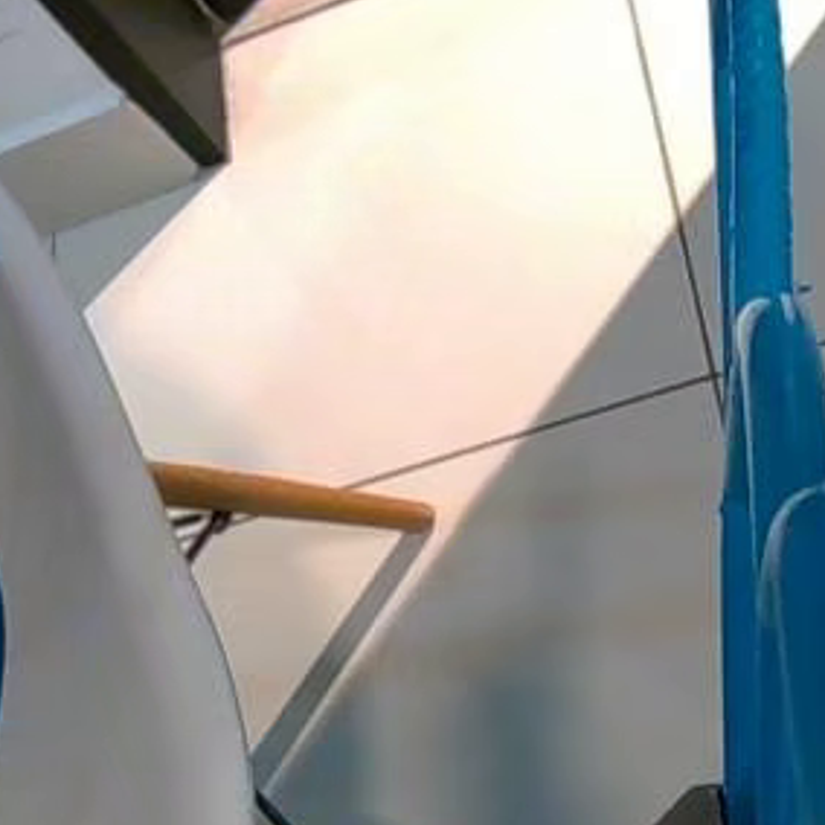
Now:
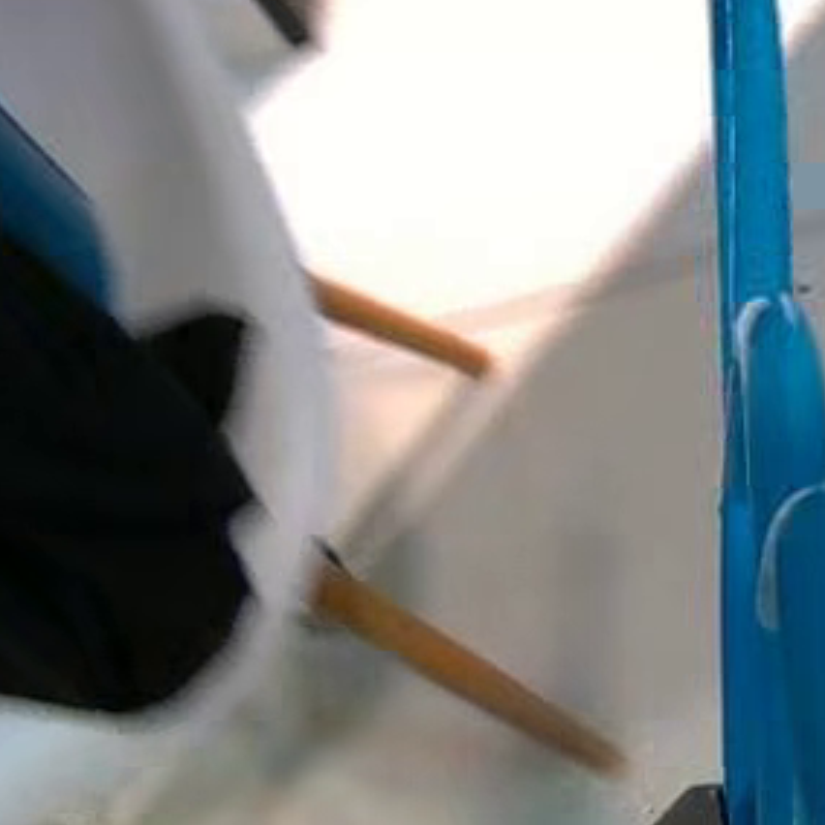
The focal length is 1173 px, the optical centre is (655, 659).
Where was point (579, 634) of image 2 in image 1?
[536, 815]
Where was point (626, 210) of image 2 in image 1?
[557, 339]
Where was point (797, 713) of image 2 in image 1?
on the gripper
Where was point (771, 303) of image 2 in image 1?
on the gripper
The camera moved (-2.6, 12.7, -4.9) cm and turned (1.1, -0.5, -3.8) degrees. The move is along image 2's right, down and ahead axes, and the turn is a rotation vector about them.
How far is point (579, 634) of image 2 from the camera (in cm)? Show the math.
Match in image 1: (536, 815)
Lens distortion: small
Corrected for the turn = (536, 815) rotated by (-1.1, 0.5, 3.8) degrees = (535, 830)
Disparity in y = 830 - 634 = 196 px
Pixels from centre = 830 - 659 = 171 px
Depth = (focal length × move down - pixels from centre × move ahead) / disparity = (1173 × 12.7 - 171 × (-4.9)) / 196 = (14897.1 - (-837.9)) / 196 = 15735 / 196 = 80.3 cm
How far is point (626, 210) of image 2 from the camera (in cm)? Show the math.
Match in image 1: (557, 339)
Lens distortion: small
Corrected for the turn = (557, 339) rotated by (-1.1, 0.5, 3.8) degrees = (588, 358)
Disparity in y = 358 - 210 = 148 px
Pixels from centre = 358 - 659 = -301 px
Depth = (focal length × move down - pixels from centre × move ahead) / disparity = (1173 × 12.7 - (-301) × (-4.9)) / 148 = (14897.1 - 1474.9) / 148 = 13422.2 / 148 = 90.7 cm
